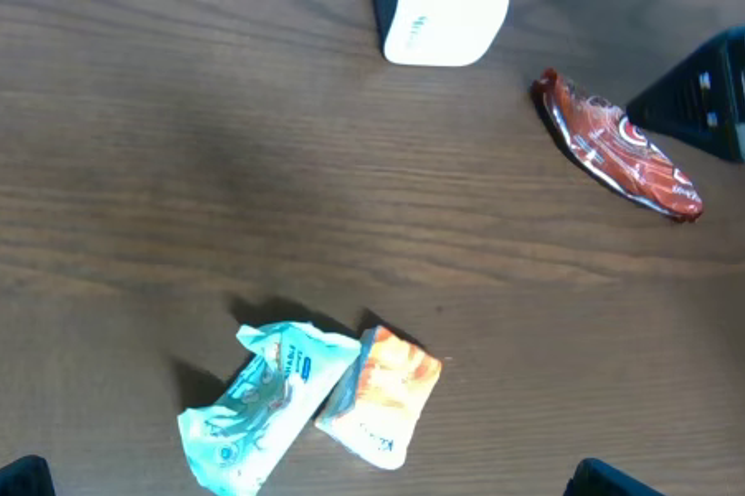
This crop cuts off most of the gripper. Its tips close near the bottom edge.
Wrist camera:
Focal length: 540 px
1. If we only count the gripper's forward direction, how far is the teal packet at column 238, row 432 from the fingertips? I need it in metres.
0.163 m.
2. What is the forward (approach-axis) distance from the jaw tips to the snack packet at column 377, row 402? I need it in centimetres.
18.9 cm.
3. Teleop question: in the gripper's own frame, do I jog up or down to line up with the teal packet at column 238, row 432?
Down.
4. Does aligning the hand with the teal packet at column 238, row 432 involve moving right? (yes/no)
No.
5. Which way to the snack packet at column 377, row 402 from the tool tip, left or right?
Right.
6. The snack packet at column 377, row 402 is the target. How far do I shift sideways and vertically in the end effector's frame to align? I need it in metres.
0.042 m right, 0.124 m down.
